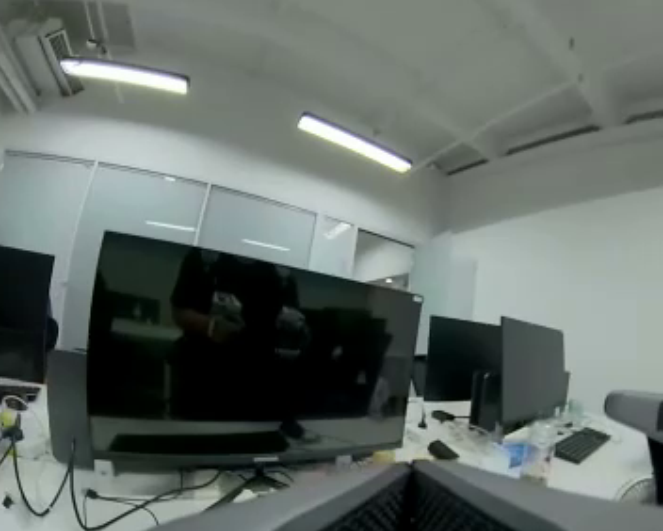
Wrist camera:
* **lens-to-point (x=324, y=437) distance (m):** 0.49
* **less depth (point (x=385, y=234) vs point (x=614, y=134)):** point (x=614, y=134)
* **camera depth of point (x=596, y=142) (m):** 2.02
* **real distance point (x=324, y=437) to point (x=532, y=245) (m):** 2.88
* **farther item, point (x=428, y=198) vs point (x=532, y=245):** point (x=428, y=198)
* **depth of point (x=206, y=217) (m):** 2.85
